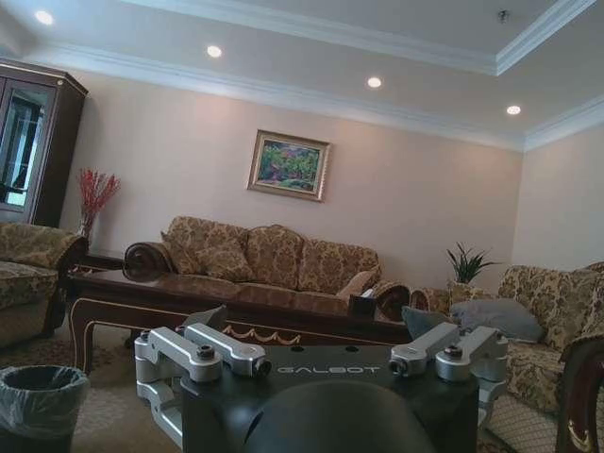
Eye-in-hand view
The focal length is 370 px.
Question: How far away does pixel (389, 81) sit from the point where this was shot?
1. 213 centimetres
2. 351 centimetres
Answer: 2. 351 centimetres

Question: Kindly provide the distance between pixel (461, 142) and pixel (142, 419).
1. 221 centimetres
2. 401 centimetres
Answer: 2. 401 centimetres

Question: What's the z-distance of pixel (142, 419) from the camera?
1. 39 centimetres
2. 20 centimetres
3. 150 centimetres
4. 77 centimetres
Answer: 3. 150 centimetres

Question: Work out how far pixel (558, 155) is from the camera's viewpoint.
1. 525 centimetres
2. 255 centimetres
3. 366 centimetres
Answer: 3. 366 centimetres

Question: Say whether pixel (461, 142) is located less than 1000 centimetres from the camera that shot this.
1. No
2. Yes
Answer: 2. Yes

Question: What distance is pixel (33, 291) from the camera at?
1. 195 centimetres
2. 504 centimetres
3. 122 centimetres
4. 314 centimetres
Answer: 1. 195 centimetres

